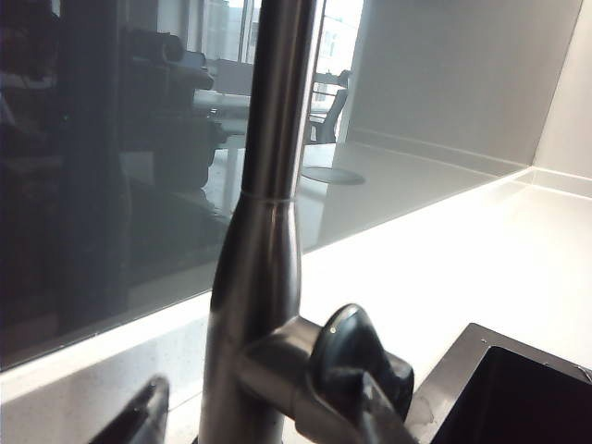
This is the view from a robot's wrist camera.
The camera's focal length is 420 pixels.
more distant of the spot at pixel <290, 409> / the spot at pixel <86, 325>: The spot at pixel <86, 325>
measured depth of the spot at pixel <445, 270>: 52.1cm
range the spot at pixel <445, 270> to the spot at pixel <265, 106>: 42.7cm
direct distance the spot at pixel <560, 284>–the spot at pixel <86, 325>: 54.2cm
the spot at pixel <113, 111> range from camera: 19.2cm
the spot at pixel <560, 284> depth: 53.5cm
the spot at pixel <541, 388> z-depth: 33.8cm
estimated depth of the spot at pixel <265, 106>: 15.2cm
